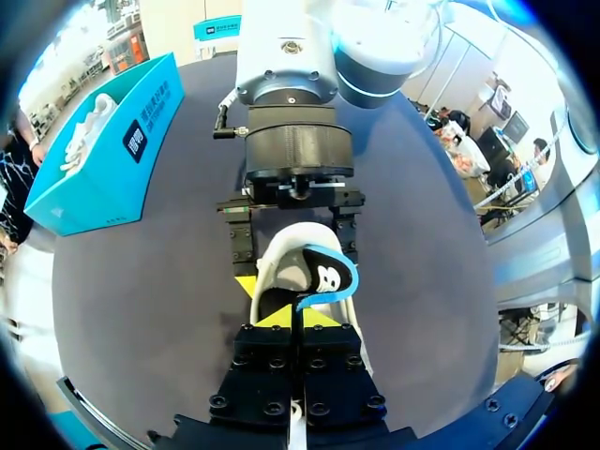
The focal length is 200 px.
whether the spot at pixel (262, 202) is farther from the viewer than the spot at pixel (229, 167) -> no
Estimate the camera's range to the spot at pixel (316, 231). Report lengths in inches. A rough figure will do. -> From where the picture was taken, the spot at pixel (316, 231) is about 5in away.
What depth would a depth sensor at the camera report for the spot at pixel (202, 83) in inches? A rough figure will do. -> Looking through the camera, the spot at pixel (202, 83) is about 15in away.
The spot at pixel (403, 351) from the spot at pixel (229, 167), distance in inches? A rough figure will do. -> Taking depth into account, the spot at pixel (403, 351) and the spot at pixel (229, 167) are 15in apart.
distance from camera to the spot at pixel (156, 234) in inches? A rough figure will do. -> The estimated depth of the spot at pixel (156, 234) from the camera is 9in.
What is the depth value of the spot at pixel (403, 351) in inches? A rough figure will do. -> Measured from the camera, the spot at pixel (403, 351) is 8in away.
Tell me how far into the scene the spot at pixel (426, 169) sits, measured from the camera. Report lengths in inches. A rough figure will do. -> From the lens, the spot at pixel (426, 169) is about 13in away.
